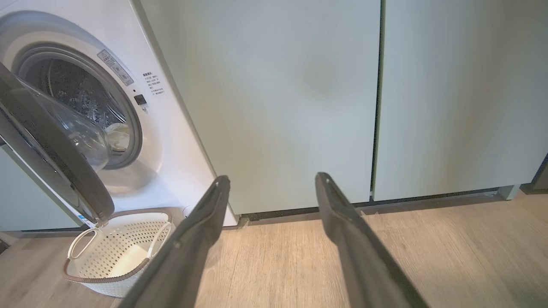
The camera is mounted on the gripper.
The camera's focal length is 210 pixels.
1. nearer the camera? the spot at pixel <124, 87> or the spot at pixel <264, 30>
spot at pixel <264, 30>
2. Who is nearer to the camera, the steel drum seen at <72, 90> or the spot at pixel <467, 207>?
steel drum seen at <72, 90>
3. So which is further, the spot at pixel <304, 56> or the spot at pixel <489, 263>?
spot at pixel <489, 263>
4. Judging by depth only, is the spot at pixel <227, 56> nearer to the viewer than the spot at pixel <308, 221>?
Yes
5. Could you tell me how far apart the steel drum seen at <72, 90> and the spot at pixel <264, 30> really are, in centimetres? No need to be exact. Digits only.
49
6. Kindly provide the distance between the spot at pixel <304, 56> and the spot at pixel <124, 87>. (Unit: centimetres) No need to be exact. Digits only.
39
